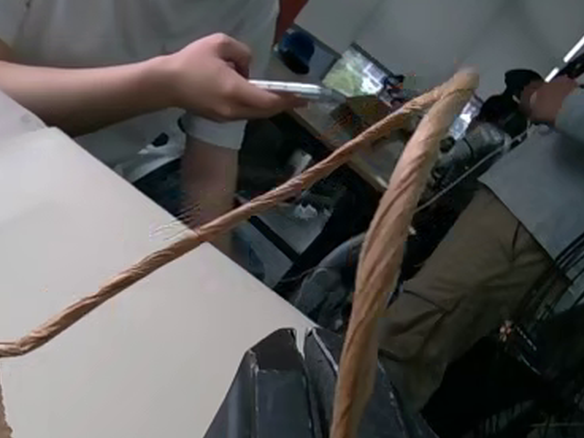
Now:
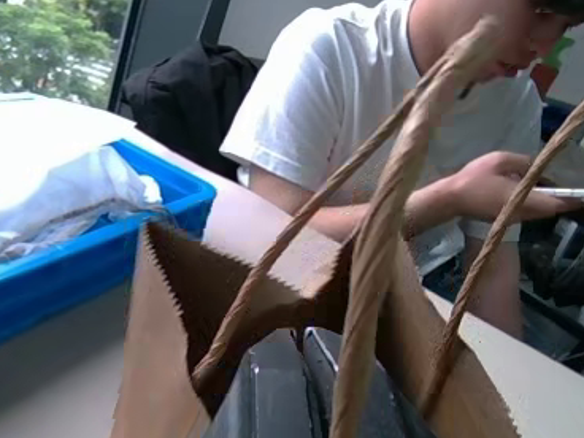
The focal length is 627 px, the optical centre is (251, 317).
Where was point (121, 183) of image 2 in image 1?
out of view
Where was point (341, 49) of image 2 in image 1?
out of view
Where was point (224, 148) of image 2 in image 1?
out of view
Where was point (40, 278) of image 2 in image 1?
out of view
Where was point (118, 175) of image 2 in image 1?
out of view
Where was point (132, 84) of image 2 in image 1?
out of view
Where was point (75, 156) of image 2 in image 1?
out of view
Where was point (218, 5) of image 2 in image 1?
out of view
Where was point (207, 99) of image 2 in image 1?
out of view
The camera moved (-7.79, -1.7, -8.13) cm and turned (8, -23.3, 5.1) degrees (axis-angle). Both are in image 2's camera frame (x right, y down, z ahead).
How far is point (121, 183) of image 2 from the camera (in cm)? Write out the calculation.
Same point in image 1: out of view, so can't triangulate
Depth by eye ≈ 44.9 cm
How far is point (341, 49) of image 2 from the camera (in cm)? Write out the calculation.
Same point in image 1: out of view, so can't triangulate
Depth by eye ≈ 78.7 cm
